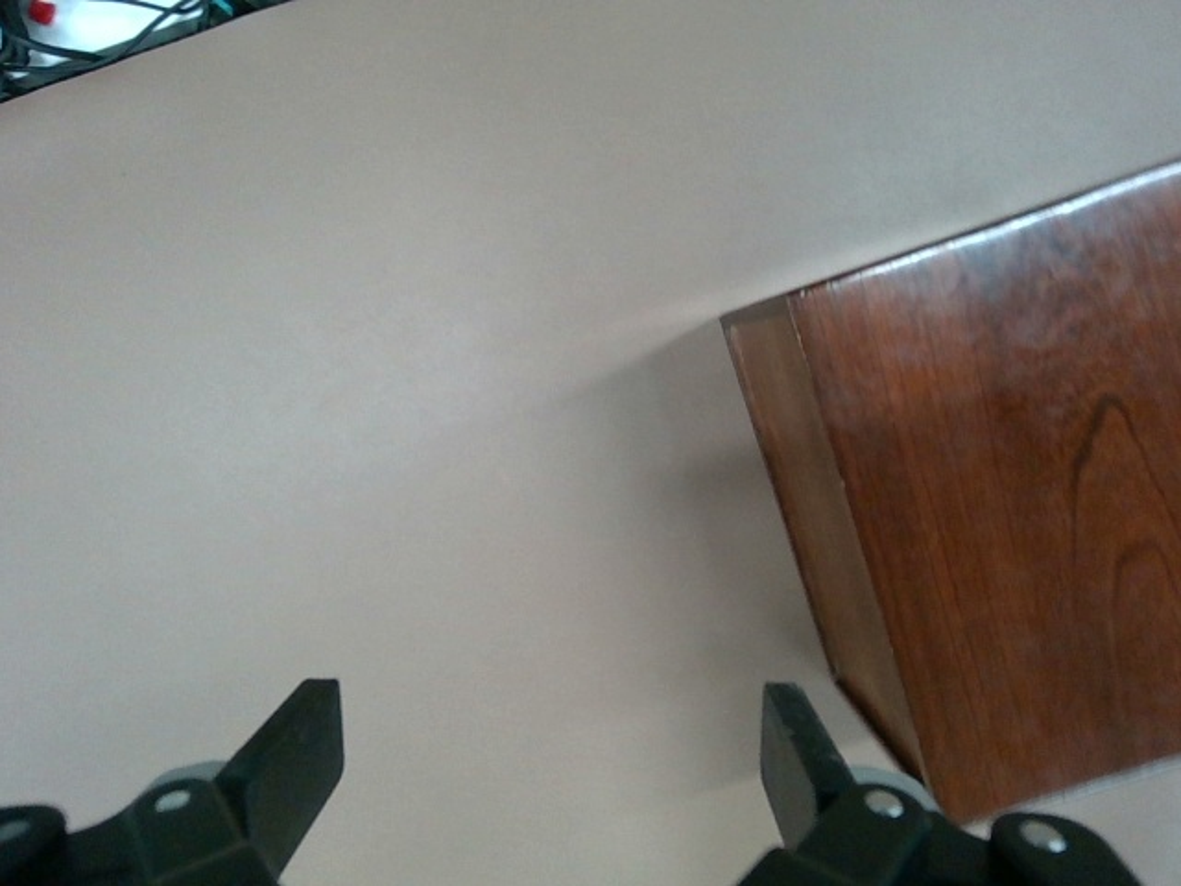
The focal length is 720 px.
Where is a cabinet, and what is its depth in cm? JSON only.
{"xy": [1008, 497], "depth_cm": 41.0}
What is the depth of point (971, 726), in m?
0.428
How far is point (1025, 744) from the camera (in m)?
0.430
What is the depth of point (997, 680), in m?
0.424
